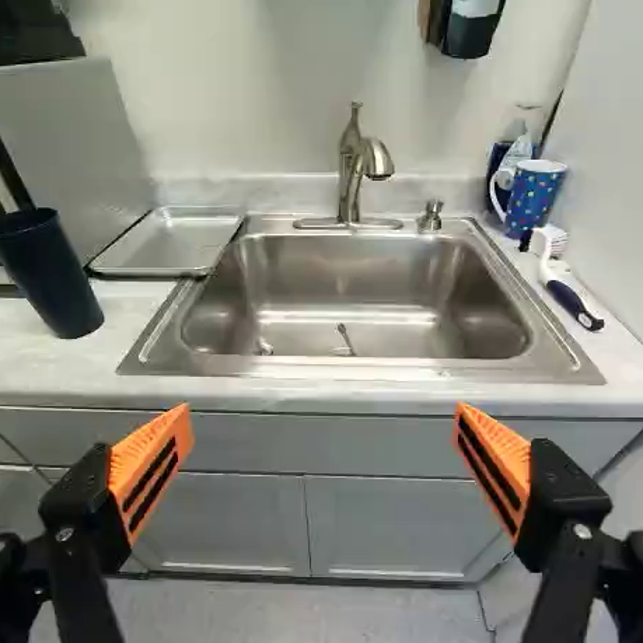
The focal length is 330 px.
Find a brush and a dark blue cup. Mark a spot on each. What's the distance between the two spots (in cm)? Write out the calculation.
Brush: at (570, 292), depth ≈ 50.7 cm
Dark blue cup: at (45, 273), depth ≈ 41.9 cm
Gap across the image ≈ 73.3 cm
Depth gap = 50.7 − 41.9 = 8.8 cm
Total distance = √(gap across the image² + depth gap²) = √(73.3² + 8.8²) = 73.8 cm
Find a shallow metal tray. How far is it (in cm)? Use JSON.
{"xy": [170, 244], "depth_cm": 71.4}
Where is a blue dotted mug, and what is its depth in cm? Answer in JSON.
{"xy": [533, 196], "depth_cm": 64.1}
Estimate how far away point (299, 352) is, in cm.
76.0
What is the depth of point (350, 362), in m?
0.44
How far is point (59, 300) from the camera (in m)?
0.45
